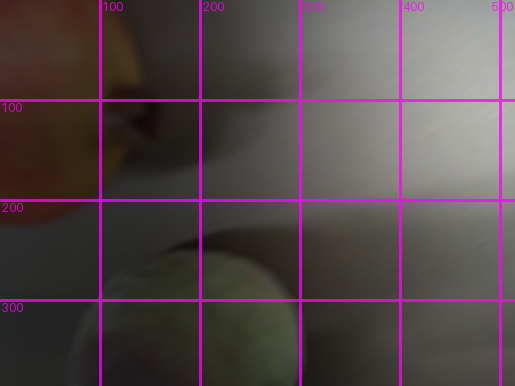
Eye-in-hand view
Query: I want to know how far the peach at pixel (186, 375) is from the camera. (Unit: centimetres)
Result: 14.2 cm
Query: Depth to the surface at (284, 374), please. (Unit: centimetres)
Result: 15.9 cm
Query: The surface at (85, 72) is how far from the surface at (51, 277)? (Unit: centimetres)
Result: 11.1 cm
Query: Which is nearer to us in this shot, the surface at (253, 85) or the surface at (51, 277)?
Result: the surface at (253, 85)
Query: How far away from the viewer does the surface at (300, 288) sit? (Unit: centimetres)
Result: 19.2 cm
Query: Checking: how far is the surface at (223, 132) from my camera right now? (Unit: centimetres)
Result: 17.9 cm
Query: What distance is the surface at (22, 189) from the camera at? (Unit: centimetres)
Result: 13.1 cm
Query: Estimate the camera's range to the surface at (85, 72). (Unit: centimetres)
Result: 12.4 cm
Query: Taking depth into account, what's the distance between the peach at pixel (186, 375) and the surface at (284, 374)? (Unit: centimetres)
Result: 3.1 cm
